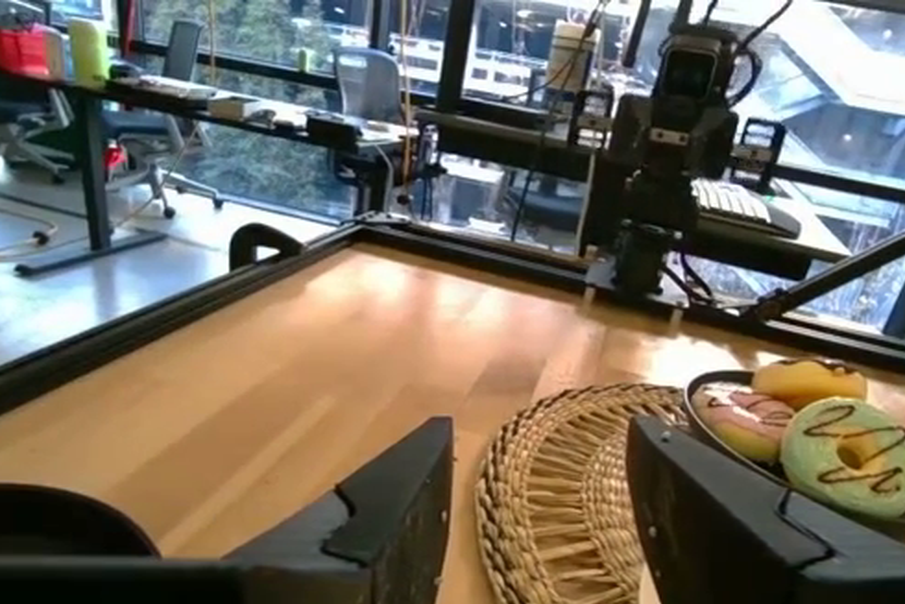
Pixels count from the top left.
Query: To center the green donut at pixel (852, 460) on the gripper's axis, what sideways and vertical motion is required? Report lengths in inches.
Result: right 9.0; down 6.1
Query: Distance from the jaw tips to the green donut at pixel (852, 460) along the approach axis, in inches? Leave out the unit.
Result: 9.7
